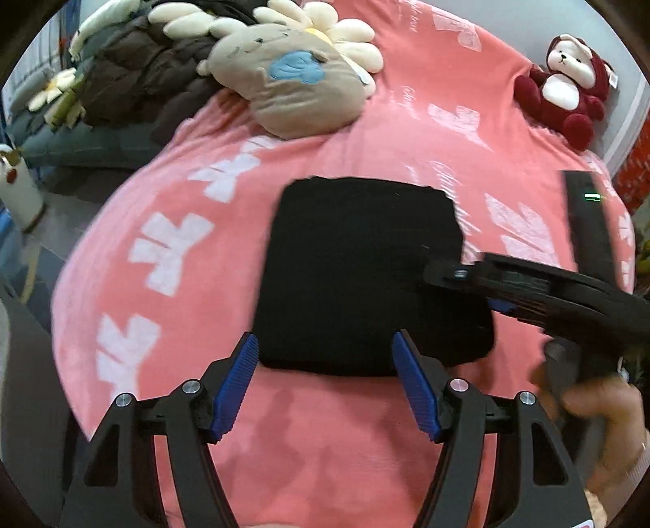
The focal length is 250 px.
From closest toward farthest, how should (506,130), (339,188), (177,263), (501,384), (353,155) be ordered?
(501,384) → (177,263) → (339,188) → (353,155) → (506,130)

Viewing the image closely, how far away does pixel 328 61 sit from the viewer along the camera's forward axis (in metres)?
0.415

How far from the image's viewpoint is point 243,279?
0.837ft

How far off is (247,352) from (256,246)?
0.197 meters

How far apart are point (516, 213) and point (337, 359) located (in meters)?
0.433

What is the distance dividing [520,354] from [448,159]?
391mm

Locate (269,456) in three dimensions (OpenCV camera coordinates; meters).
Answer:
(-0.045, 0.146, 0.157)

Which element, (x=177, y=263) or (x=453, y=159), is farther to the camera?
(x=453, y=159)

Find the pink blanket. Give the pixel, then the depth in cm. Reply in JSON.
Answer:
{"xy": [183, 252], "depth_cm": 25.9}

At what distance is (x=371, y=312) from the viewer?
0.642ft

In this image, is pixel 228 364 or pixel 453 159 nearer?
pixel 228 364

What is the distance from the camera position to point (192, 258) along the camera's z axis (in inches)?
10.20

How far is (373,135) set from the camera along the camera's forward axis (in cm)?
45.6

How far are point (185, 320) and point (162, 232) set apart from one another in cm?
12.4

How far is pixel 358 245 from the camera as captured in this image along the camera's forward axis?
234 mm

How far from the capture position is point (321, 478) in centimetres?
14.9

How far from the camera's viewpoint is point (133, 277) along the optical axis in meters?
0.226

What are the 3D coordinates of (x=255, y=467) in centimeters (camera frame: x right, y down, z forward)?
(-5.6, 15.5, 14.9)
